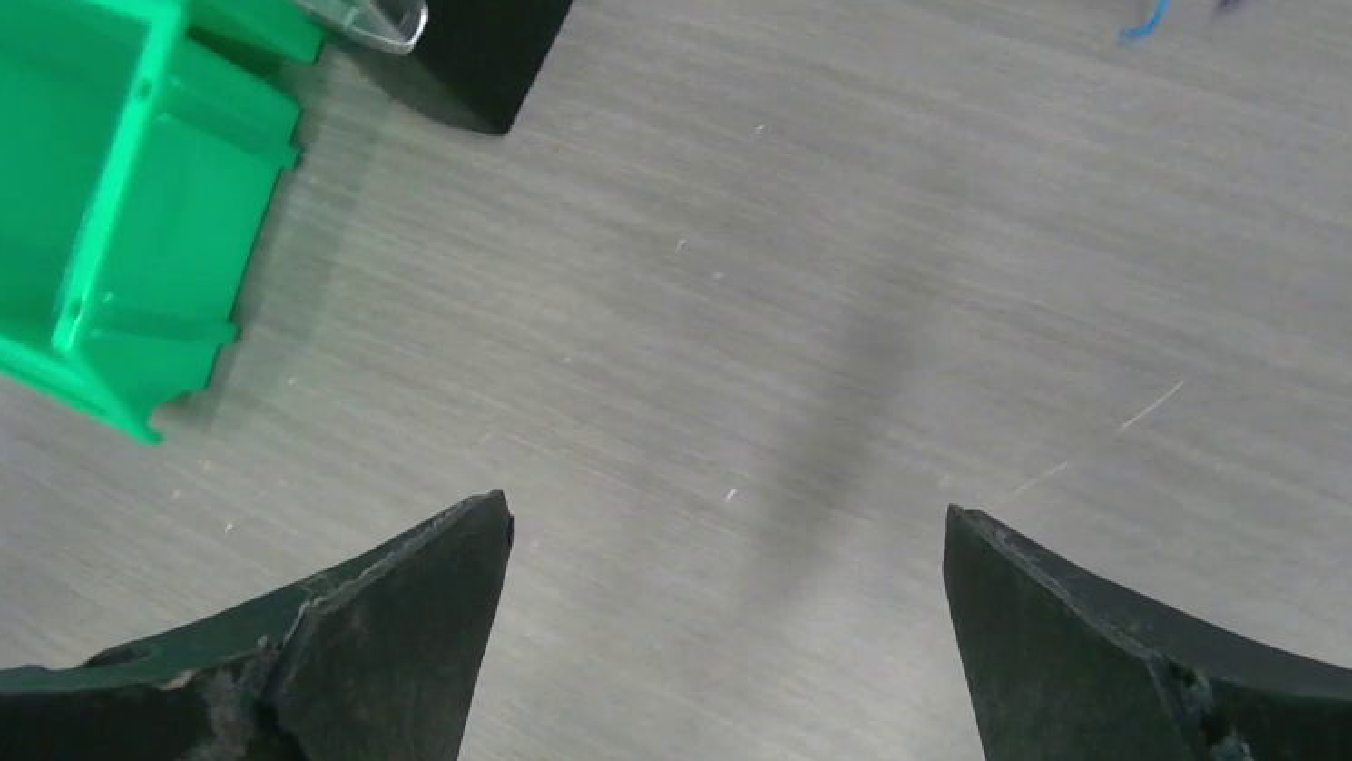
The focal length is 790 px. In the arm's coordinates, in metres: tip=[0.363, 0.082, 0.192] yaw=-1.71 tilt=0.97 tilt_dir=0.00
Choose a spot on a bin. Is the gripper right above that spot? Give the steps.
Bin: pixel (126, 131)
Spot straight below the gripper: (811, 504)
Offset right in the image ≈ -0.255 m
Offset up in the image ≈ 0.141 m
Image right, in the arm's axes = (cos(yaw), sin(yaw)) = (cos(-1.71), sin(-1.71)) = (-0.139, -0.990)
Image up, in the arm's axes = (-sin(yaw), cos(yaw)) = (0.990, -0.139)
Move = offset right × image right + offset up × image up = -0.255 × (-0.139, -0.990) + 0.141 × (0.990, -0.139) = (0.175, 0.233) m
Goal = tip + move = (0.363, 0.082) + (0.175, 0.233) = (0.538, 0.315) m
Length of the move = √(0.175² + 0.233²) = 0.291 m
Lined up (within 0.02 m)? 0.291 ≥ 0.02, so no
